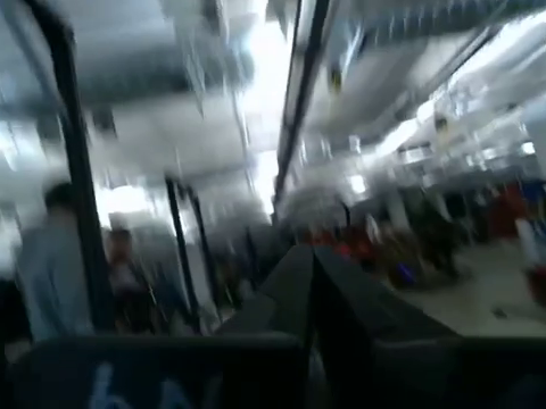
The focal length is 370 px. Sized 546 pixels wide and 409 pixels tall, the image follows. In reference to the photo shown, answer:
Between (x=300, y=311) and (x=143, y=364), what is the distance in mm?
38

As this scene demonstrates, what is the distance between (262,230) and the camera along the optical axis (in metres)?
4.447

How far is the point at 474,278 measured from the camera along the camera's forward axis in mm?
4439

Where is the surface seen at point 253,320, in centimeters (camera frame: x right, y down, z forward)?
(-0.3, 2.0, 6.3)

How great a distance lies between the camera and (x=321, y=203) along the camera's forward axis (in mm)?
4706

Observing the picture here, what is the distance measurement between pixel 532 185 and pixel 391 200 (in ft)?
4.937

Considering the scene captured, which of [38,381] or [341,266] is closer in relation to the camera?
[38,381]

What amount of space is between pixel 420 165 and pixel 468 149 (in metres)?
0.576

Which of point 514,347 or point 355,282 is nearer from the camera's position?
point 514,347

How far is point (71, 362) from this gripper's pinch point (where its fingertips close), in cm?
8.1

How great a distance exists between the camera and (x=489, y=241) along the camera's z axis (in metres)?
4.447

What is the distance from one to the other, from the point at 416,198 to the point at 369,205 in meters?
0.600

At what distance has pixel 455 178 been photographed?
14.953ft

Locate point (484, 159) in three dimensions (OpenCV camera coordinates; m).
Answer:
(2.563, -0.546, 4.406)

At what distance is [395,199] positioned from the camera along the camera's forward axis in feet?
15.170

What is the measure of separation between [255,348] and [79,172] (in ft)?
2.636

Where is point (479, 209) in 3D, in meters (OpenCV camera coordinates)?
(2.560, 0.063, 4.505)

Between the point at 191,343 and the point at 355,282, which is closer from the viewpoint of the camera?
the point at 191,343

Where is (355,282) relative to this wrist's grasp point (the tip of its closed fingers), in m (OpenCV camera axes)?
(0.006, -0.001, -0.029)

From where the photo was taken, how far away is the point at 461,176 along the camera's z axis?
4553 mm

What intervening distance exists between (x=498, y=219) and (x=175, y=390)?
17.137 ft

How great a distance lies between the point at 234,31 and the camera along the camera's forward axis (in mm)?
2307

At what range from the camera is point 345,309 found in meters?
0.074
